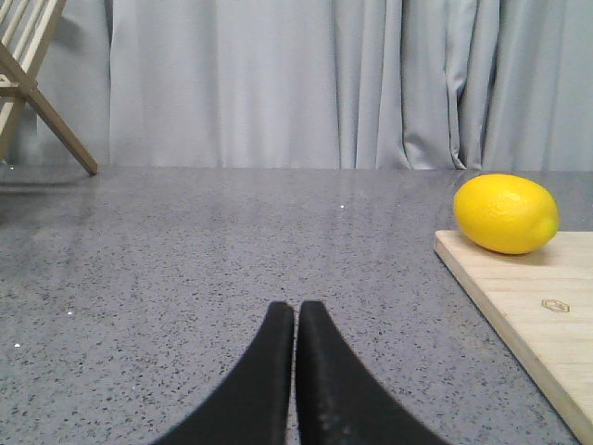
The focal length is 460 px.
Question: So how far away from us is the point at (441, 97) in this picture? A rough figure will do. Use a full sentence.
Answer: The depth at the point at (441, 97) is 72 cm.

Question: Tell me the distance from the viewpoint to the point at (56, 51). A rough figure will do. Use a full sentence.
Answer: From where the picture was taken, the point at (56, 51) is about 69 cm away.

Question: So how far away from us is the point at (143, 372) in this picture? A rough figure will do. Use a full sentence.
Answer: The depth of the point at (143, 372) is 27 cm.

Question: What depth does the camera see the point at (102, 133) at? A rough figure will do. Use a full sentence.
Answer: The camera sees the point at (102, 133) at a depth of 74 cm.

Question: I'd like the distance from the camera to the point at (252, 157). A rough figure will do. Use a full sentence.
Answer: Judging by eye, the point at (252, 157) is 77 cm from the camera.

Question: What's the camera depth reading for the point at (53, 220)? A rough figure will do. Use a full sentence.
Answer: Measured from the camera, the point at (53, 220) is 51 cm away.

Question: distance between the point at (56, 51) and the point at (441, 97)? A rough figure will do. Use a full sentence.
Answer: The point at (56, 51) and the point at (441, 97) are 59 cm apart.

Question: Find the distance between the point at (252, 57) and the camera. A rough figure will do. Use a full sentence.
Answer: The estimated depth of the point at (252, 57) from the camera is 72 cm.

